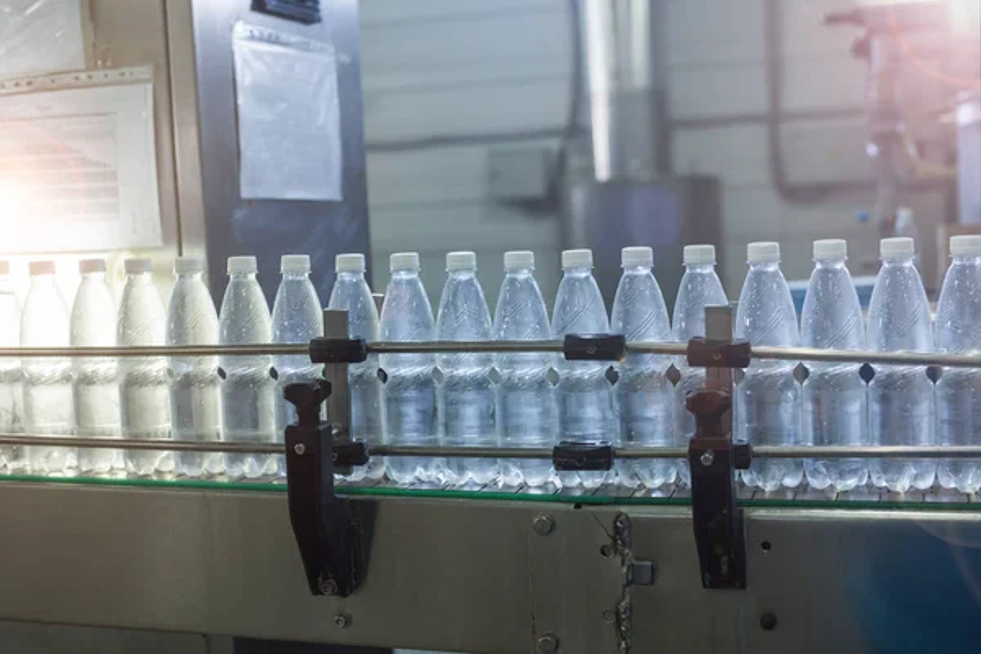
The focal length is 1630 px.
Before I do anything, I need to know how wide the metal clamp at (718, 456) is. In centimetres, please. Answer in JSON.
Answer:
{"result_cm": 5}
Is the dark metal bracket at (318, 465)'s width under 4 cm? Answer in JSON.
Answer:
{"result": false}
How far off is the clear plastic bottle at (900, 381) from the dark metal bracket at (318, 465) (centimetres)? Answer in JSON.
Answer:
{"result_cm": 53}
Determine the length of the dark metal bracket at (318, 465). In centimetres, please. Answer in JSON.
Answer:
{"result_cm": 25}
